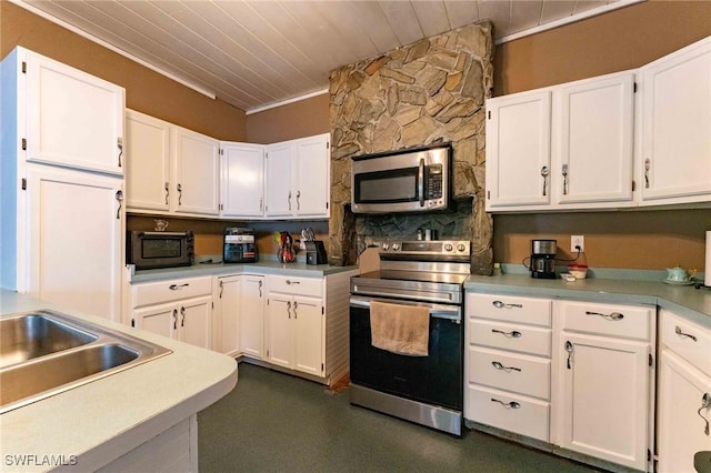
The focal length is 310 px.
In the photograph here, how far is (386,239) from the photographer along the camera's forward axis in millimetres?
2854

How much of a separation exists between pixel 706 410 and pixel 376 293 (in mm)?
1601

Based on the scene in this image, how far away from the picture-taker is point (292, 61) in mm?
2766

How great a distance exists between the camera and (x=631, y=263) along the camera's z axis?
2053mm

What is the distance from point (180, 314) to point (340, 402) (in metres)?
1.44

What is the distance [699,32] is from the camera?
1.88 meters

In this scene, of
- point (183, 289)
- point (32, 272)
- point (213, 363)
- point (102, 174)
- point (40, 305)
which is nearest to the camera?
point (213, 363)

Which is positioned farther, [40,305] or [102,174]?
[102,174]

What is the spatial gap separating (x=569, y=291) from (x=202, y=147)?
3.20 metres

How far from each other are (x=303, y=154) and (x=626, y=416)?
2.94 metres

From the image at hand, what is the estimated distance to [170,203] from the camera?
9.04ft

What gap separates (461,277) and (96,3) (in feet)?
10.4

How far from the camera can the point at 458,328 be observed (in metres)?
1.95

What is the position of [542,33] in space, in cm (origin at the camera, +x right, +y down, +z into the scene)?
(140, -151, 232)

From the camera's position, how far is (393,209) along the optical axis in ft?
8.28

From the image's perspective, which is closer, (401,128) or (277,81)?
(401,128)

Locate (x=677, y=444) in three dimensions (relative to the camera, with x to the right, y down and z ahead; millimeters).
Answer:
(1418, 919, 1368)

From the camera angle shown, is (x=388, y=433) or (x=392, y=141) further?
(x=392, y=141)

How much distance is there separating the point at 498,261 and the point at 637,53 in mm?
1632

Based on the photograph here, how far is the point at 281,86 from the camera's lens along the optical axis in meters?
3.22

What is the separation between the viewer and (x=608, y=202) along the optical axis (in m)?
1.90

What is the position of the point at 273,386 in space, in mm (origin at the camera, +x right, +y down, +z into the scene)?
(-671, 1238, 2551)

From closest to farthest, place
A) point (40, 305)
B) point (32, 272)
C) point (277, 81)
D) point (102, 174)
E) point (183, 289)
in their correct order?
1. point (40, 305)
2. point (32, 272)
3. point (102, 174)
4. point (183, 289)
5. point (277, 81)
